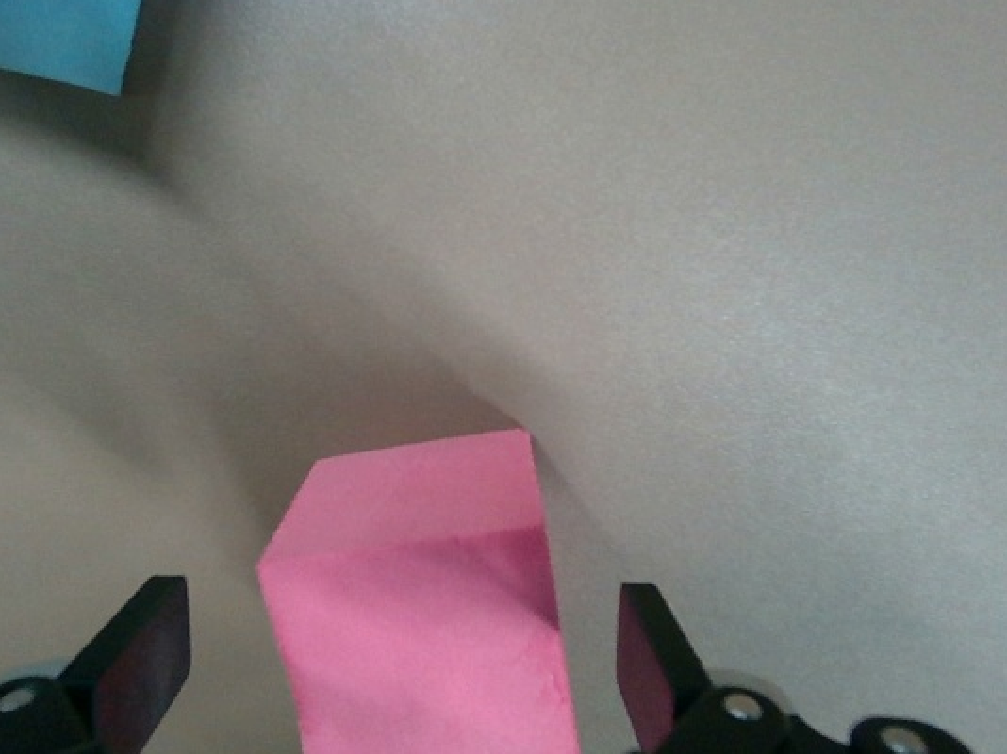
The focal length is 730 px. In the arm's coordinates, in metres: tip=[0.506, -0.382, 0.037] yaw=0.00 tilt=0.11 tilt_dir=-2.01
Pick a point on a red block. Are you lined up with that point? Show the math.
Red block: at (429, 628)
Going straight down, the gripper lands at: (405, 620)
Gap right in the picture ≈ 0.007 m
Gap up in the picture ≈ 0.007 m
Picture right, in the arm's axes = (cos(yaw), sin(yaw)) = (cos(0.00), sin(0.00)) = (1.000, 0.000)
Picture up, in the arm's axes = (-sin(yaw), cos(yaw)) = (0.000, 1.000)
Move = gap right · picture right + gap up · picture up = 0.007 · (1.000, 0.000) + 0.007 · (0.000, 1.000) = (0.007, 0.007) m
New position = tip + move = (0.506, -0.382) + (0.007, 0.007) = (0.513, -0.375) m
Distance to move = √(0.007² + 0.007²) = 0.010 m
Lined up (within 0.02 m)? 0.010 < 0.02, so yes
